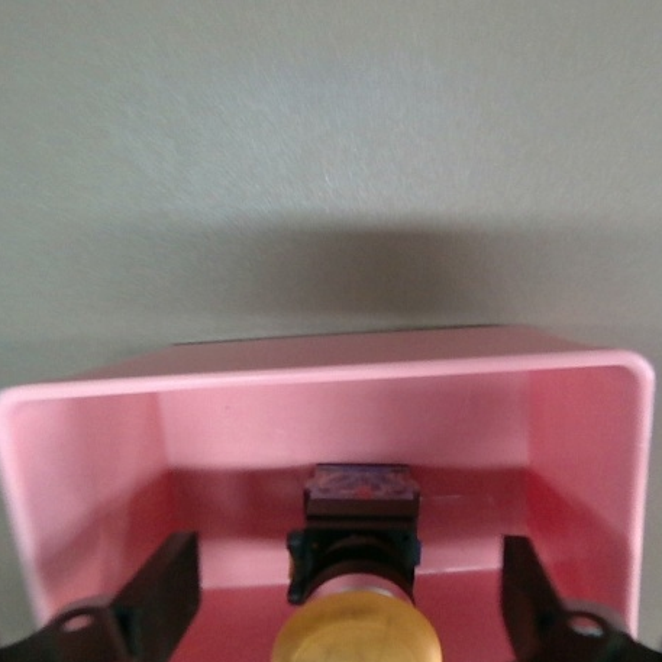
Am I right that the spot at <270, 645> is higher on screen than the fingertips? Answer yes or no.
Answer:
no
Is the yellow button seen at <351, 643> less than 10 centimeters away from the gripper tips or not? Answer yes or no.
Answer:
yes
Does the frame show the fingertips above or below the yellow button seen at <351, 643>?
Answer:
above
